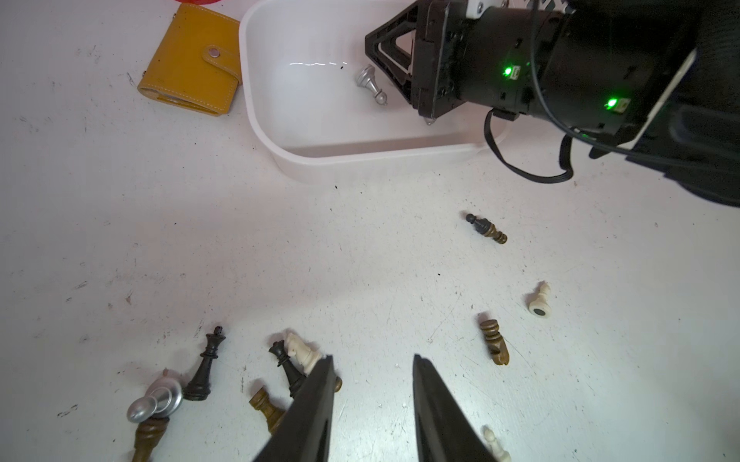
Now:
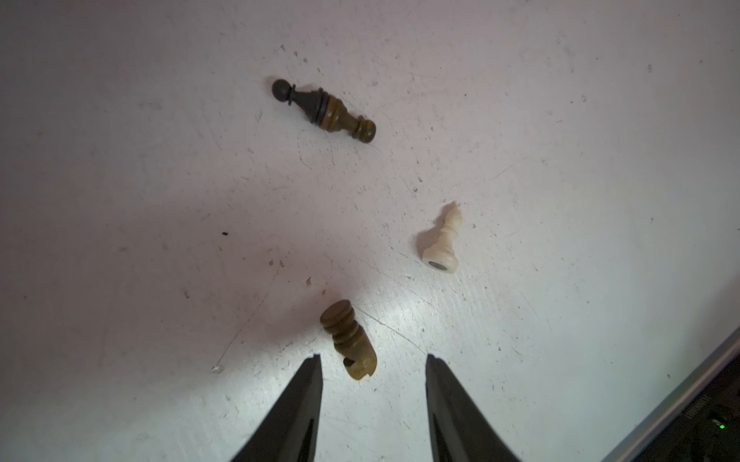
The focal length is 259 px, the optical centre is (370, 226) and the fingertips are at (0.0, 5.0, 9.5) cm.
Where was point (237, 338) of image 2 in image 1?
[439, 327]
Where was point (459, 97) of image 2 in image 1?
[543, 228]
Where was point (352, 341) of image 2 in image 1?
[497, 341]
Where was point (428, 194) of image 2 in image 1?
[529, 274]
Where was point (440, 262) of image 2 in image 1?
[541, 308]
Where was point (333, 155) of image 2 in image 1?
[484, 247]
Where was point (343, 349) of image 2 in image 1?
[492, 343]
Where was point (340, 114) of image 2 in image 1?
[494, 230]
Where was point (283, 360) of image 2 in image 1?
[458, 345]
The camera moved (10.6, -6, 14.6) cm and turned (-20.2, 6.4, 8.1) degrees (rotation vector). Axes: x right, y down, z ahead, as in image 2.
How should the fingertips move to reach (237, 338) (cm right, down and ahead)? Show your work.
Same point in image 1: (439, 327)
Lens distortion: small
With the camera's turn undone = (439, 327) rotated by (20.2, -6.4, -8.1) degrees = (411, 222)
Parallax in x = 411 - 237 = 174 px
Pixels from centre = 411 - 370 = 41 px
Depth = (focal length · move right - pixels from centre · move ahead) / parallax = (259 · 10.6 - 41 · 14.6) / 174 = (2745.4 - 598.6) / 174 = 2146.8 / 174 = 12.3 cm
Right of the camera ≈ -6.3 cm
Down from the camera ≈ 5.0 cm
Offset = (right, down, depth) - fingertips = (-6.3, 5.0, 12.3) - (0.0, 5.0, 9.5) = (-6.3, 0.0, 2.8) cm
Would closing now pinch that exact spot? no
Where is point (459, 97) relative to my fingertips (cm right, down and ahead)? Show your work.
Same point in image 1: (543, 228)
Lens distortion: small
With the camera's turn undone = (543, 228) rotated by (20.2, -6.4, -8.1) degrees = (507, 113)
Parallax in x = 507 - 459 = 48 px
Pixels from centre = 507 - 370 = 137 px
Depth = (focal length · move right - pixels from centre · move ahead) / parallax = (259 · 10.6 - 137 · 14.6) / 48 = (2745.4 - 2000.2) / 48 = 745.2 / 48 = 15.5 cm
Right of the camera ≈ 5.3 cm
Down from the camera ≈ -7.3 cm
Offset = (right, down, depth) - fingertips = (5.3, -7.3, 15.5) - (0.0, 5.0, 9.5) = (5.3, -12.3, 6.0) cm
Would closing now pinch that exact spot? no
